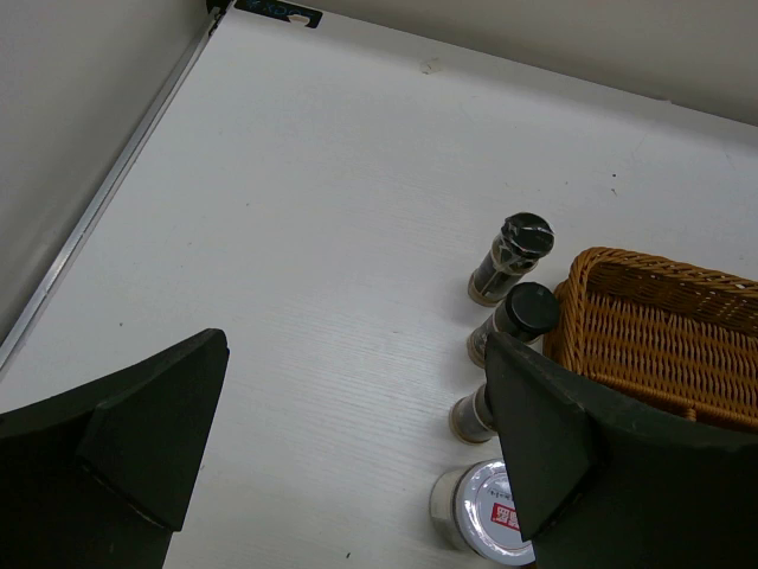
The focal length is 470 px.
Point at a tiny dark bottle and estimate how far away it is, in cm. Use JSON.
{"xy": [525, 240], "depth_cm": 35.5}
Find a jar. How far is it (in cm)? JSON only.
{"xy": [471, 510], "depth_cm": 28.2}
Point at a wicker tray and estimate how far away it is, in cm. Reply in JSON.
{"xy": [656, 328], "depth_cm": 44.4}
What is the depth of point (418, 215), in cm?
48.2
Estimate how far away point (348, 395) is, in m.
0.40
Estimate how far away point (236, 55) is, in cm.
55.8
